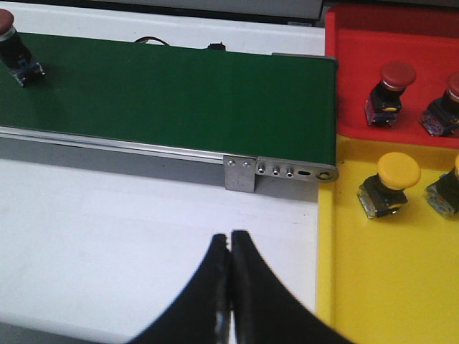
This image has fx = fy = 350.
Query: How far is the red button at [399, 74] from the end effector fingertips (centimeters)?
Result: 35.0
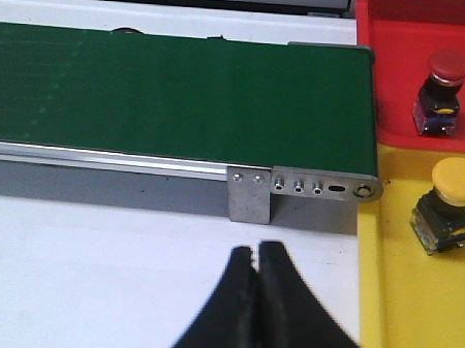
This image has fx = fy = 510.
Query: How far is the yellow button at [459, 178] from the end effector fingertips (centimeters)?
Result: 27.2
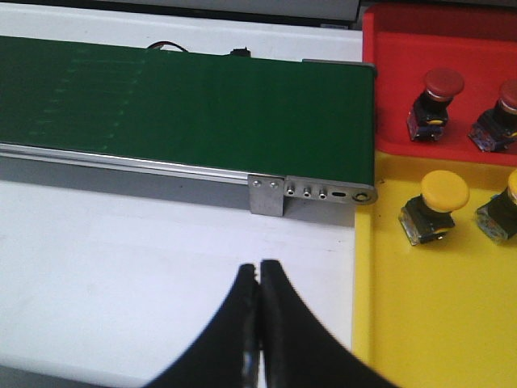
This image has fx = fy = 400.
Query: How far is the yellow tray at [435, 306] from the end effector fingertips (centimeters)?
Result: 28.5
